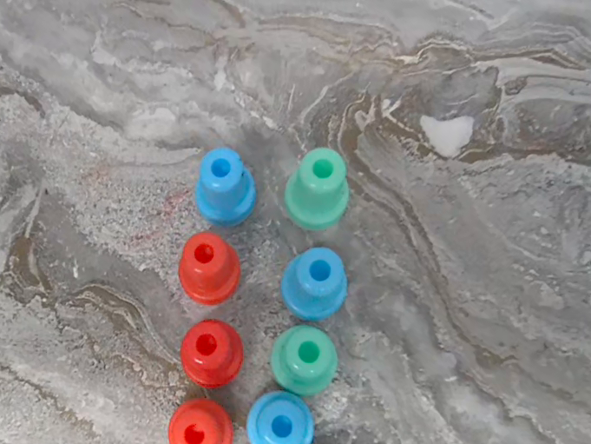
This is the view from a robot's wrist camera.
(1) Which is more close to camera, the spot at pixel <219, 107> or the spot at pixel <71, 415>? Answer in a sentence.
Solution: Of the spot at pixel <219, 107> and the spot at pixel <71, 415>, nearest the camera position is the spot at pixel <71, 415>.
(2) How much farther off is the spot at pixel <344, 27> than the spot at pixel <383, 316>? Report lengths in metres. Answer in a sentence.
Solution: Subtracting the depth of the spot at pixel <383, 316> from that of the spot at pixel <344, 27> gives 0.039 meters.
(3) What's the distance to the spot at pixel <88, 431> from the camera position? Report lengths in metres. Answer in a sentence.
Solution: The estimated depth of the spot at pixel <88, 431> from the camera is 0.231 meters.
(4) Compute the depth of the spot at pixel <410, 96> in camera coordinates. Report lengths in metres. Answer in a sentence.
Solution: The estimated depth of the spot at pixel <410, 96> from the camera is 0.285 meters.
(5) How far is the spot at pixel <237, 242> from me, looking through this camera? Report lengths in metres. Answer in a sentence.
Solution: The camera sees the spot at pixel <237, 242> at a depth of 0.261 meters.
